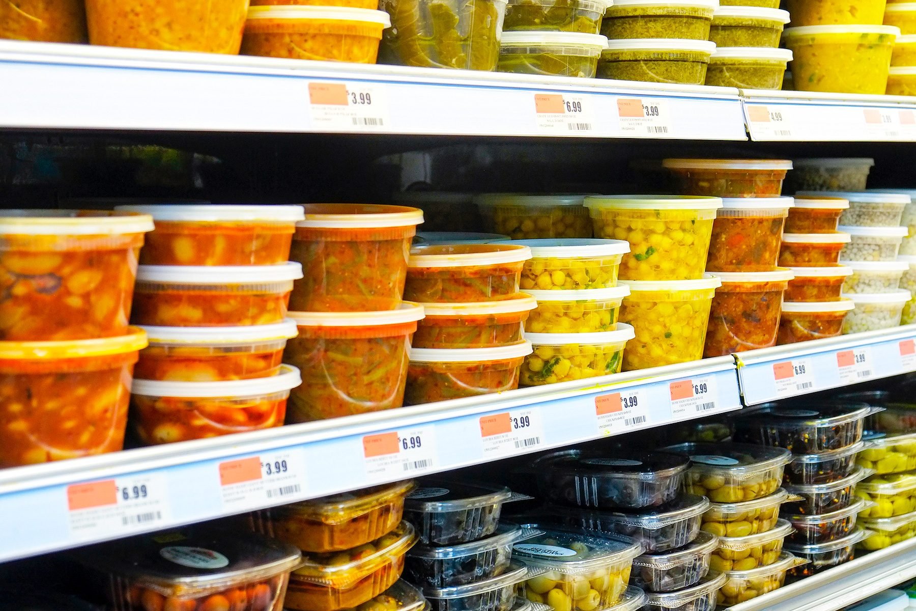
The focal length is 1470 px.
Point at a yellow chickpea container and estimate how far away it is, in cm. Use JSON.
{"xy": [658, 232], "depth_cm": 124.5}
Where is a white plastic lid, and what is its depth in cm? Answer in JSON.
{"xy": [217, 213], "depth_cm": 95.2}
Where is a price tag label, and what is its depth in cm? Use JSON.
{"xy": [118, 506], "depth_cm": 87.9}
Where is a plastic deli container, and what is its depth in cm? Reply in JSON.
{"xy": [217, 234], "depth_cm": 95.8}
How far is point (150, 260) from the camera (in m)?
0.966
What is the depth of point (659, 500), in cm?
128.9
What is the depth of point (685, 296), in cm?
123.7
